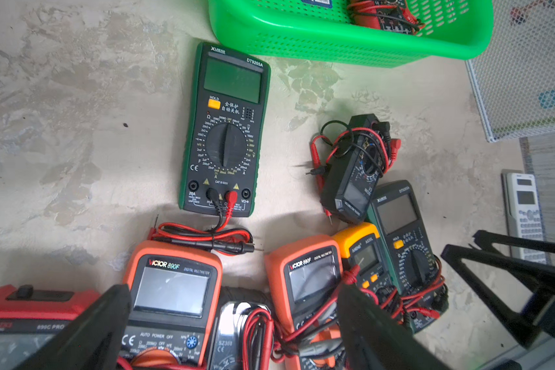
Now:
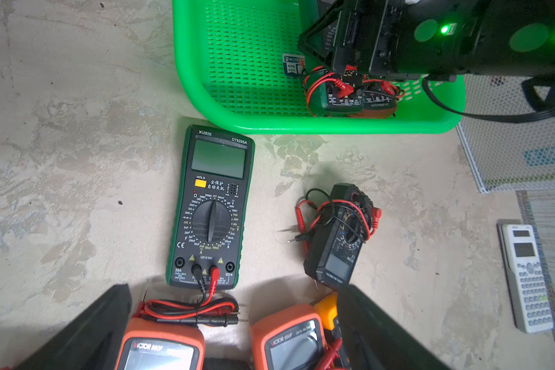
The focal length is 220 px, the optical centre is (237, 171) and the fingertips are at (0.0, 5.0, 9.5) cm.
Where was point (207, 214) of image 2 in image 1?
[221, 138]
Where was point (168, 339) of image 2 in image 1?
[184, 258]
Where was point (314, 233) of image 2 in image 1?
[329, 167]
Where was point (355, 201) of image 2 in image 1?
[375, 130]
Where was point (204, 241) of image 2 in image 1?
[218, 165]
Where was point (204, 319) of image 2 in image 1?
[220, 244]
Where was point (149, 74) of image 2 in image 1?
out of view
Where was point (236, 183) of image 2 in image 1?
[252, 108]
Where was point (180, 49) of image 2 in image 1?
out of view
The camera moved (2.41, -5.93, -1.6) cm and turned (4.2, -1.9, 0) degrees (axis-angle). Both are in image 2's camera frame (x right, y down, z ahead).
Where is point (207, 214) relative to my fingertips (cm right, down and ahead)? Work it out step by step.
In image 1: (221, 138)
Lens distortion: small, but non-square pixels can throw off triangulation
Depth by eye ≈ 24.3 cm
Right of the camera ≈ -3.3 cm
Down from the camera ≈ 4.4 cm
From the fingertips = (right, down, depth) - fingertips = (-3.3, 4.4, 24.3) - (0.0, 5.0, 9.5) = (-3.3, -0.6, 14.8) cm
Between the fingers? no
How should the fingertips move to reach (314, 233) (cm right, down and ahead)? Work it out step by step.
In image 1: (329, 167)
Lens distortion: small, but non-square pixels can throw off triangulation
Depth by eye ≈ 28.6 cm
Right of the camera ≈ 10.0 cm
Down from the camera ≈ 7.5 cm
From the fingertips = (right, down, depth) - fingertips = (10.0, 7.5, 28.6) - (0.0, 5.0, 9.5) = (10.0, 2.5, 19.1) cm
Between the fingers? no
